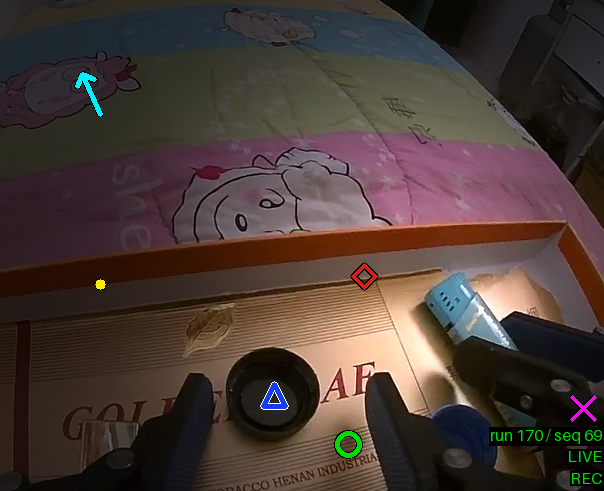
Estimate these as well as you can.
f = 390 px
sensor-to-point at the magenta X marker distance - 0.081 m.
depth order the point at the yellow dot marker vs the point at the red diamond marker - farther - The point at the red diamond marker.
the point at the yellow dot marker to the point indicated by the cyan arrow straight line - 0.209 m.
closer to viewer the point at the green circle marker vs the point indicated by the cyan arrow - The point at the green circle marker.
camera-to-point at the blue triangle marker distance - 0.122 m.
